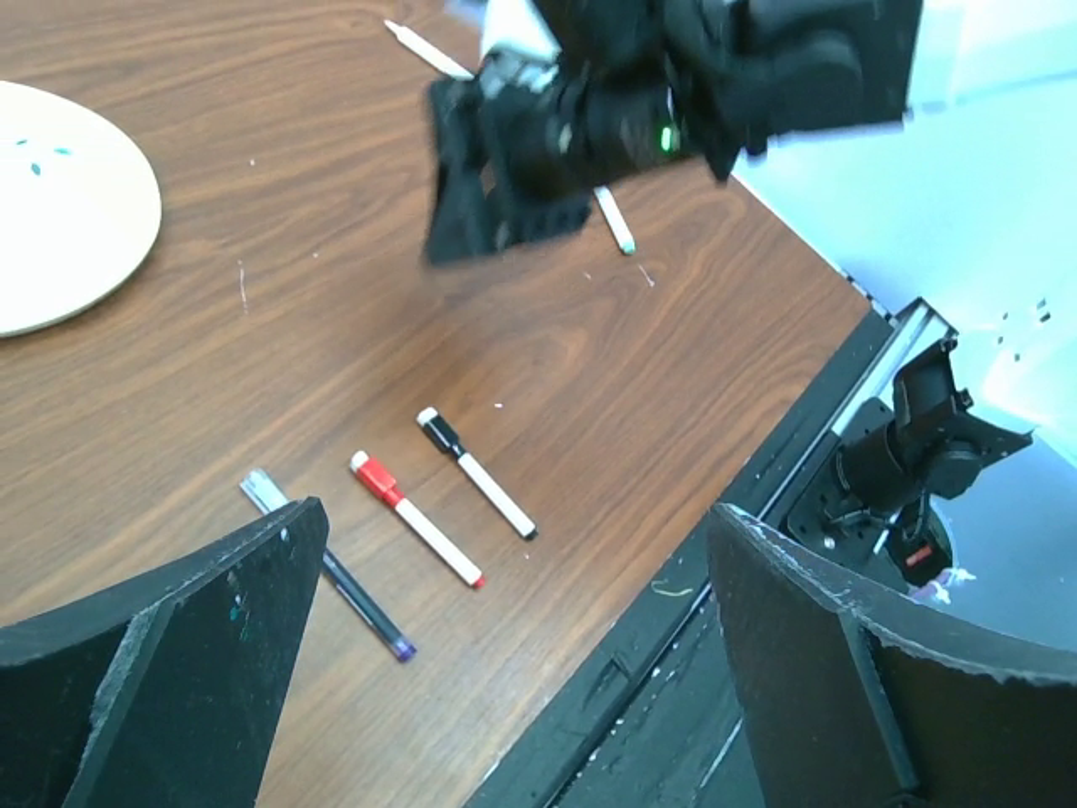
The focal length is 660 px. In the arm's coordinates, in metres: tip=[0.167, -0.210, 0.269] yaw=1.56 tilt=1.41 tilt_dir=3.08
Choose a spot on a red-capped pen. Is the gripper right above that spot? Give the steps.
Red-capped pen: at (367, 470)
Spot straight below the gripper: (376, 691)
Gap right in the picture ~ -0.023 m
Gap up in the picture ~ 0.123 m
Picture right, in the arm's axes = (cos(yaw), sin(yaw)) = (cos(1.56), sin(1.56)) = (0.011, 1.000)
Picture up, in the arm's axes = (-sin(yaw), cos(yaw)) = (-1.000, 0.011)
Move = gap right * picture right + gap up * picture up = -0.023 * (0.011, 1.000) + 0.123 * (-1.000, 0.011) = (-0.123, -0.022) m
Target = tip + move = (0.167, -0.210) + (-0.123, -0.022) = (0.044, -0.232) m
Distance to move = sqrt((-0.123)**2 + (-0.022)**2) = 0.125 m
Lined up (within 0.02 m)? 0.125 >= 0.02, so no
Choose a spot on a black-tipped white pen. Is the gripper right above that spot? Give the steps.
Black-tipped white pen: at (443, 436)
Spot straight below the gripper: (376, 691)
Gap right in the picture ~ 0.021 m
Gap up in the picture ~ 0.156 m
Picture right, in the arm's axes = (cos(yaw), sin(yaw)) = (cos(1.56), sin(1.56)) = (0.011, 1.000)
Picture up, in the arm's axes = (-sin(yaw), cos(yaw)) = (-1.000, 0.011)
Move = gap right * picture right + gap up * picture up = 0.021 * (0.011, 1.000) + 0.156 * (-1.000, 0.011) = (-0.156, 0.023) m
Target = tip + move = (0.167, -0.210) + (-0.156, 0.023) = (0.011, -0.187) m
Distance to move = sqrt((-0.156)**2 + 0.023**2) = 0.158 m
Lined up (within 0.02 m)? 0.158 >= 0.02, so no
